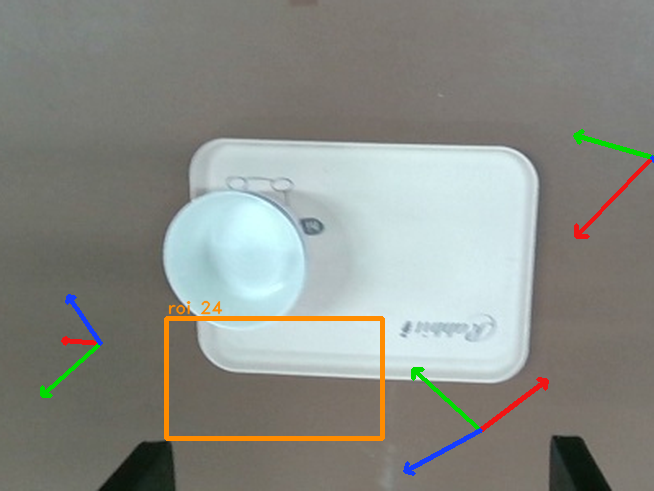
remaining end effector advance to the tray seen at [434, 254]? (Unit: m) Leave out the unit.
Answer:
0.410
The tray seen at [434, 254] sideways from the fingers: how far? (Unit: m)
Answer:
right by 0.035
